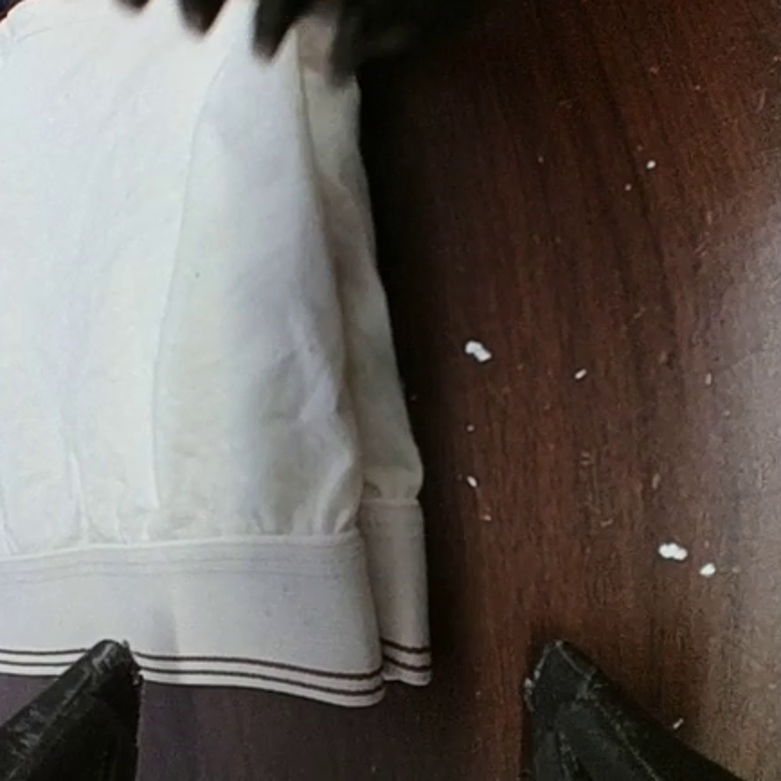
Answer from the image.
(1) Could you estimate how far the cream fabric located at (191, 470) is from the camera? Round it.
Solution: ~12 cm.
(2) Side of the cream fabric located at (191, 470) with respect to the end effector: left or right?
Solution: Left.
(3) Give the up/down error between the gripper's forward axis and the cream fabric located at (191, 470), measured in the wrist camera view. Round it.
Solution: 2 cm up.
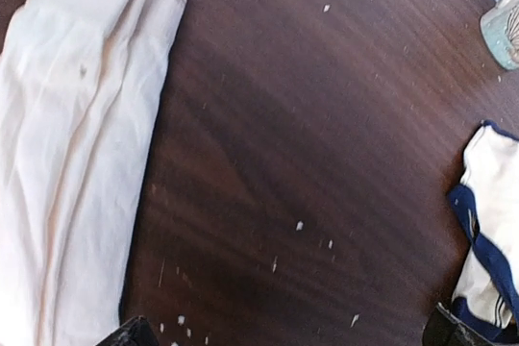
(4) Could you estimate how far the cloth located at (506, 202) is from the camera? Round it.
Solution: ~23 cm.
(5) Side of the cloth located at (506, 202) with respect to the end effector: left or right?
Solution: Right.
